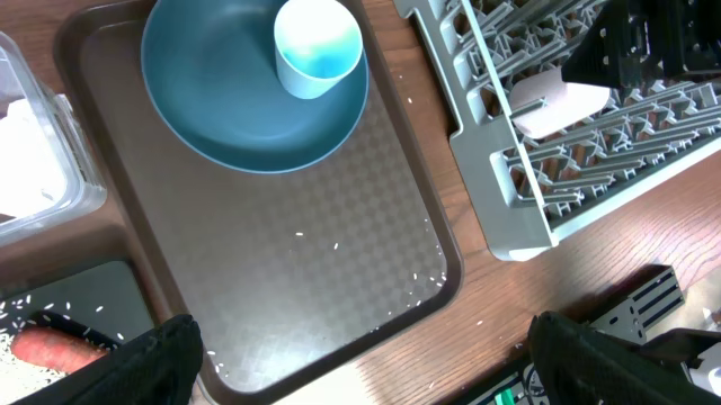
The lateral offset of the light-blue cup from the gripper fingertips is four centimetres to the left.
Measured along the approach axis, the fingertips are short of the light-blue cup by thirty-one centimetres.
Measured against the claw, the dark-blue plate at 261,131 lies left.
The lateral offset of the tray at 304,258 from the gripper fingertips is six centimetres to the left.
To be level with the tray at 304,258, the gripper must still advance twenty-five centimetres.
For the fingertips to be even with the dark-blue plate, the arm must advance thirty centimetres.
